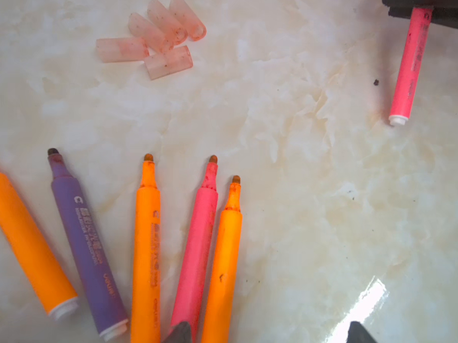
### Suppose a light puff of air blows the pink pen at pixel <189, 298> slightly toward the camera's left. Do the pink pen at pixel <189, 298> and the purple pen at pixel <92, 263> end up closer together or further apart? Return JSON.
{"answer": "closer together"}

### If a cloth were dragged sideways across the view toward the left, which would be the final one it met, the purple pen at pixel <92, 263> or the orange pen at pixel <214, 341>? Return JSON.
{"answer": "the purple pen"}

